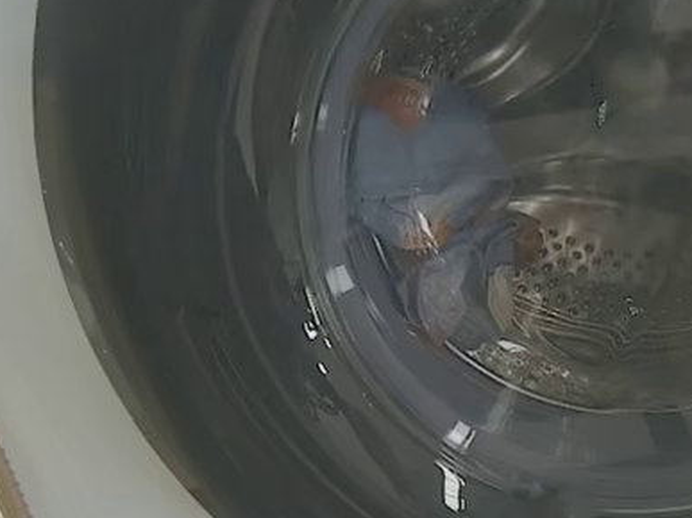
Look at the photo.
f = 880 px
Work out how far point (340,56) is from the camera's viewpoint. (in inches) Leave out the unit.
15.9
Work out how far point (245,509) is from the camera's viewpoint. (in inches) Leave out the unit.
17.2
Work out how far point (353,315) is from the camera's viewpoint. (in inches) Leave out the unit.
17.7
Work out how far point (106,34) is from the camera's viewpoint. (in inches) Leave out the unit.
15.2
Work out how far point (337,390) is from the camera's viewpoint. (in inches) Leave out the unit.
17.4
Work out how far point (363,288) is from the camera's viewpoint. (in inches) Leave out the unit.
17.9
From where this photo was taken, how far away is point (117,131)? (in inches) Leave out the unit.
15.8
